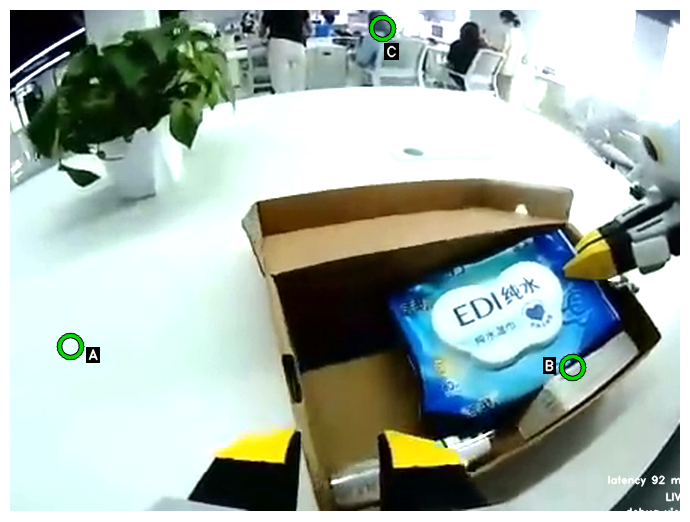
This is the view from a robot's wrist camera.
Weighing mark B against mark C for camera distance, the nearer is mark B.
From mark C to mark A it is 289 cm.
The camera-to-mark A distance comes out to 25 cm.
